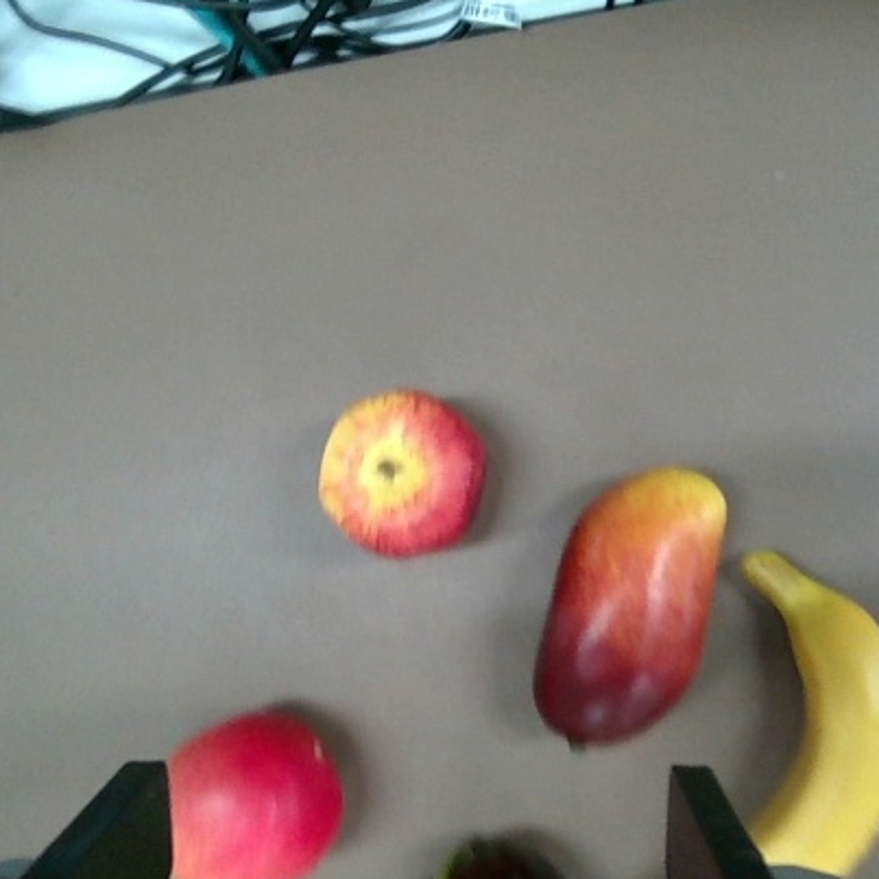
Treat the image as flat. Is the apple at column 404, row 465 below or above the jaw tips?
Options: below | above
above

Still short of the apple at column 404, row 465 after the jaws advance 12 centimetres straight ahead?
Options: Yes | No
Yes

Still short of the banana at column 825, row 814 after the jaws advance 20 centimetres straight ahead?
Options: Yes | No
No

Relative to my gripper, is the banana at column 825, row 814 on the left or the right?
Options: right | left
right

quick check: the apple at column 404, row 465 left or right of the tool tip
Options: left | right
left

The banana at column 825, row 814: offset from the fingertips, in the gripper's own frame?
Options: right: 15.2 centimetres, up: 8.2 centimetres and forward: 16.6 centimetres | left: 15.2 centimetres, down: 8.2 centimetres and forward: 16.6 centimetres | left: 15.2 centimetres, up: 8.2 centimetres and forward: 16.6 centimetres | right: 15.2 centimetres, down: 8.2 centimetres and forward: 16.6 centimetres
right: 15.2 centimetres, down: 8.2 centimetres and forward: 16.6 centimetres

